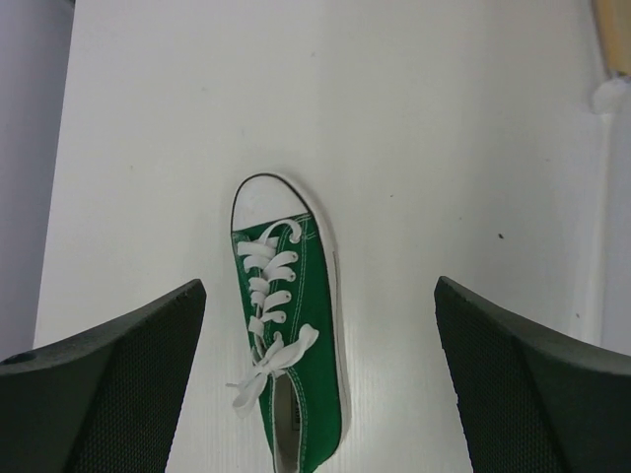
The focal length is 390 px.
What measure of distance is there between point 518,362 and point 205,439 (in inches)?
13.86

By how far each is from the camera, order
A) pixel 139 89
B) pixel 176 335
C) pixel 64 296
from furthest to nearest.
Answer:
pixel 139 89 → pixel 64 296 → pixel 176 335

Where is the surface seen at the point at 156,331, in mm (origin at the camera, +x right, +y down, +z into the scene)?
(-45, 26, 106)

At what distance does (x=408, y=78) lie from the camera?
1.290 feet

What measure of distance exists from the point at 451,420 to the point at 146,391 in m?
0.291

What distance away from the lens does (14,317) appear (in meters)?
0.440

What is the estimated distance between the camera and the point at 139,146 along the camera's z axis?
447 millimetres

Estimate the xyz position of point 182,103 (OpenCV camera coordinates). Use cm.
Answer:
(-16.1, -15.6, 44.7)

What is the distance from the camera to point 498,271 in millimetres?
337

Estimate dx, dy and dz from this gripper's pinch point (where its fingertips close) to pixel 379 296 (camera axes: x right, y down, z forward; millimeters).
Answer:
(54, 35, 205)

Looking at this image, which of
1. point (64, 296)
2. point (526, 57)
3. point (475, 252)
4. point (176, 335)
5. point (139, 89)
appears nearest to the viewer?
point (176, 335)

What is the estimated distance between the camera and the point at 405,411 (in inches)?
12.96

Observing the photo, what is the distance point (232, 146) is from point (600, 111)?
356 mm

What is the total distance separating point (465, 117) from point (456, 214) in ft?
0.319

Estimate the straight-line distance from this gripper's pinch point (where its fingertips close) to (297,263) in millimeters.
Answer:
186

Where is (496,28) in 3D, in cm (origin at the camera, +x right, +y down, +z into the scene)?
(17.6, -21.1, 38.4)

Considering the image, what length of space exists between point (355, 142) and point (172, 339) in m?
0.312

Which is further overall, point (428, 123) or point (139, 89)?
point (139, 89)

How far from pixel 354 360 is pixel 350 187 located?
0.163 metres

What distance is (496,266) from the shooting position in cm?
33.8

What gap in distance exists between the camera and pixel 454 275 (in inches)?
13.56

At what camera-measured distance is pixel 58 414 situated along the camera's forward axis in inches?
2.67

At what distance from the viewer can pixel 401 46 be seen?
0.402m

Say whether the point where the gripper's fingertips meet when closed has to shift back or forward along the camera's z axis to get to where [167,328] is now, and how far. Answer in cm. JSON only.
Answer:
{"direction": "back", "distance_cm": 3.6}

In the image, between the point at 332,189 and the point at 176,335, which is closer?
the point at 176,335

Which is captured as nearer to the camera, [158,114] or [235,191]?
[235,191]

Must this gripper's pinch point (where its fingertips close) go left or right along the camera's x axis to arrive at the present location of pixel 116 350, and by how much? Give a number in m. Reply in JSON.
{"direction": "left", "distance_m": 0.044}
